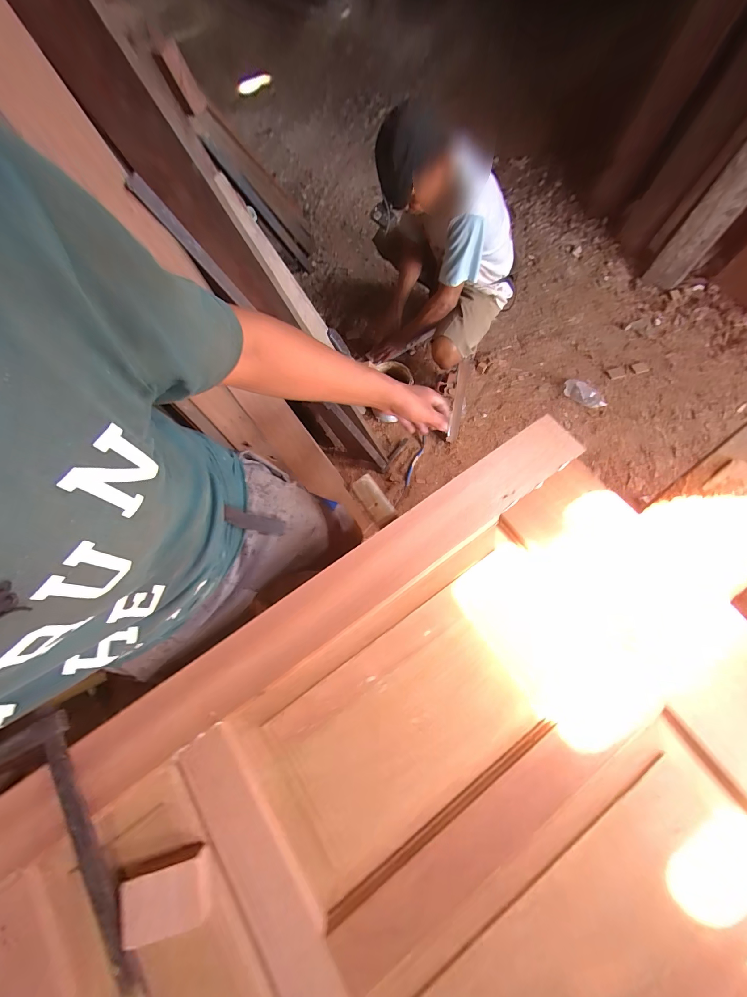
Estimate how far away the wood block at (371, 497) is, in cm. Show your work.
Edges: (358, 478), (389, 523)
True span ≈ 10.1 cm
Span in the image = √((389 − 358)² + (523 − 478)²) = 55 px
Focal length ≈ 350 px
Depth = focal length × true span ÷ span in the image = 350 × 10.1 ÷ 55 = 64.3 cm
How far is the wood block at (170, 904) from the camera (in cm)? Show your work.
Edges: (206, 847), (124, 949)
True span ≈ 16.4 cm
Span in the image = √((206 − 124)² + (949 − 847)²) = 131 px
Depth = focal length × true span ÷ span in the image = 350 × 16.4 ÷ 131 = 43.8 cm
